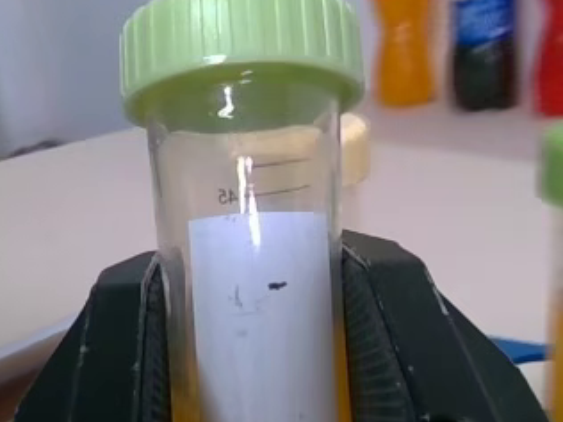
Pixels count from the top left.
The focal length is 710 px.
Please tell me the depth of the tube at (244, 273) as seen from the camera. (in cm) Round it. Just the number.
Answer:
8
Please tell me the depth of pixel (212, 364) as seen from the camera. (in cm) Round it. Just the number.
Answer:
9
Please tell me the depth of pixel (77, 344) as seen from the camera. (in cm) Round it. Just the number.
Answer:
8
Please tell me the depth of pixel (205, 326) as seen from the camera. (in cm) Round it. Just the number.
Answer:
9
Please tell me the depth of pixel (515, 50) as seen from the camera. (in cm) Round it. Just the number.
Answer:
71
Please tell me the depth of pixel (412, 276) as seen from the camera. (in cm) Round it. Just the number.
Answer:
9
In this photo, does pixel (180, 70) lie less than 10 cm from the point the shot was taken from?
Answer:
yes
At what distance from the camera does pixel (521, 38) appear (cm)? Round it. Just the number.
Answer:
71
